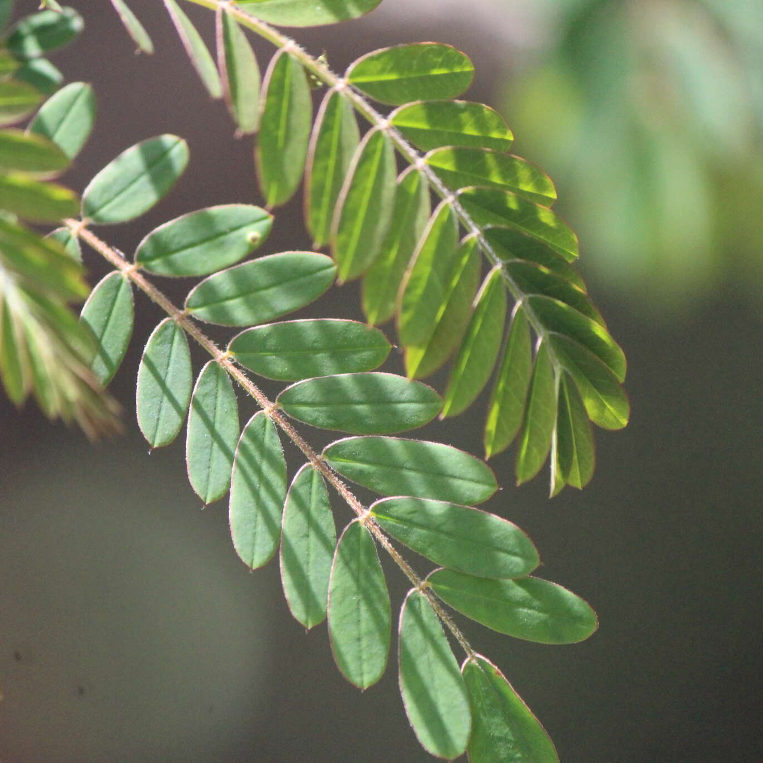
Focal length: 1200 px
how far between pixel (270, 160) and the green leaflet at (413, 469)
Reply in plain English.
=> About 1.7in apart.
What's the distance between pixel (425, 649) and pixel (555, 50)? Reply in plain English.
=> It comes to 2.7in.
If I'm looking through this camera, how far away is the green leaflet at (413, 469)? Reply in plain English.
=> 5.9in from the camera.
depth of pixel (355, 236)
Reply in plain English.
=> 5.5in or so.
How far away from the viewer does pixel (555, 50) sit? Reply in plain English.
=> Somewhere near 5.0in.
How far is pixel (270, 160) from where the picture was taken? Reply in plain English.
=> The depth is 5.6in.
